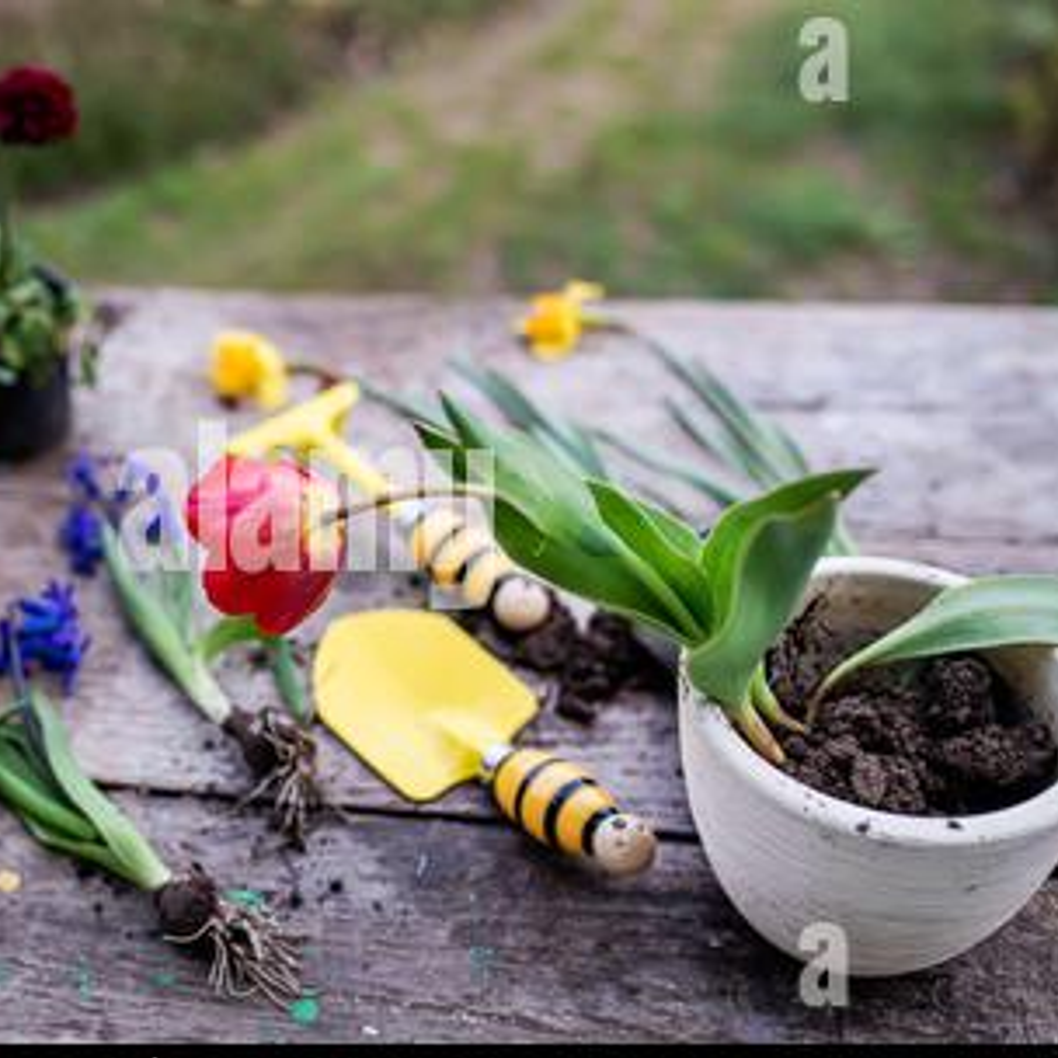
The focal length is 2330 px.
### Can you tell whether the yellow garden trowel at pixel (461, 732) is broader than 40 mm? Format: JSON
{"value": true}

